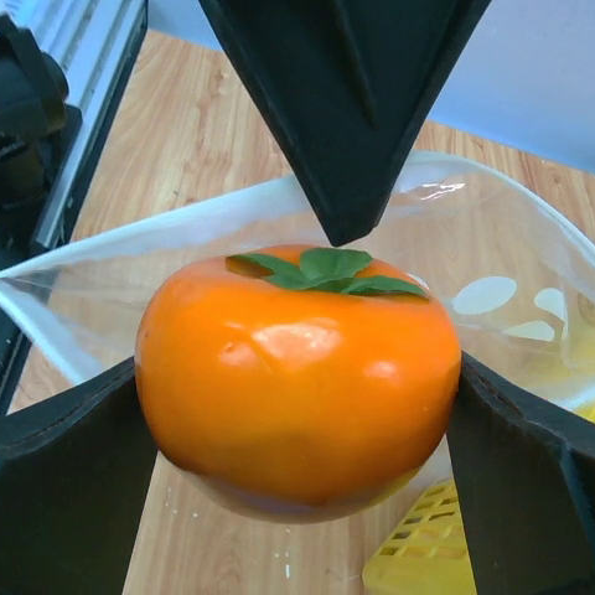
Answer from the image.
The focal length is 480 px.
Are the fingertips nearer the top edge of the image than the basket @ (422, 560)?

Yes.

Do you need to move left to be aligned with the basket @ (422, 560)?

no

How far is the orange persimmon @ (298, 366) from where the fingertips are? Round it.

Approximately 6 centimetres.

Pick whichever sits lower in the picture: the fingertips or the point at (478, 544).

The point at (478, 544).

